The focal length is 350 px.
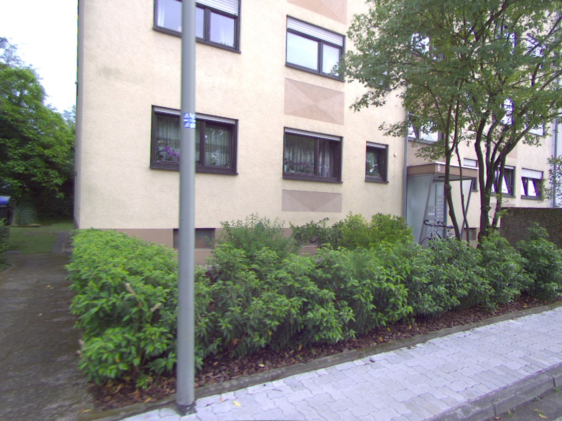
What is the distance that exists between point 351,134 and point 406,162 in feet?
7.98

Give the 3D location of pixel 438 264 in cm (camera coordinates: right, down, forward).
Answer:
(197, 65, 441)

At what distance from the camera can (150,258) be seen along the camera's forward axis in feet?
10.9

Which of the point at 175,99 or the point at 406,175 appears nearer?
the point at 175,99

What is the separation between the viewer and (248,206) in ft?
27.0

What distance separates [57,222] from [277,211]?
17962mm

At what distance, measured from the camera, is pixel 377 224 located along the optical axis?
7.67 metres

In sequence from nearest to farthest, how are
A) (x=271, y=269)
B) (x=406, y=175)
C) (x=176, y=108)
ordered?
(x=176, y=108) < (x=271, y=269) < (x=406, y=175)

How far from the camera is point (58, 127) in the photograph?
2364 centimetres

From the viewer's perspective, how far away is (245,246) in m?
5.53

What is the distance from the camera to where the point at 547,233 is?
6304mm

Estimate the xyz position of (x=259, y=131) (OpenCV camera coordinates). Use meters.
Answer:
(-0.52, -1.83, 8.35)

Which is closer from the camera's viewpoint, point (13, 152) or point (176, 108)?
point (176, 108)

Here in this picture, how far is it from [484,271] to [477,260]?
1.15ft

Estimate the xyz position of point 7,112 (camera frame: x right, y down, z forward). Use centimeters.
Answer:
(-1753, -605, 2152)

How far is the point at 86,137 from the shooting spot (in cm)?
637

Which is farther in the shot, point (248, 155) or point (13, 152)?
point (13, 152)

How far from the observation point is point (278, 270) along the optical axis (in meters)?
5.68

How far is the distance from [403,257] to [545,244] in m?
3.44

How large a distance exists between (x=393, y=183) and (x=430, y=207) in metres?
2.03

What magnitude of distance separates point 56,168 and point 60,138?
2073 mm

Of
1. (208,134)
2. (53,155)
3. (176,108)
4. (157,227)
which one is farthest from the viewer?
(53,155)

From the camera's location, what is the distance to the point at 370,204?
34.3 ft
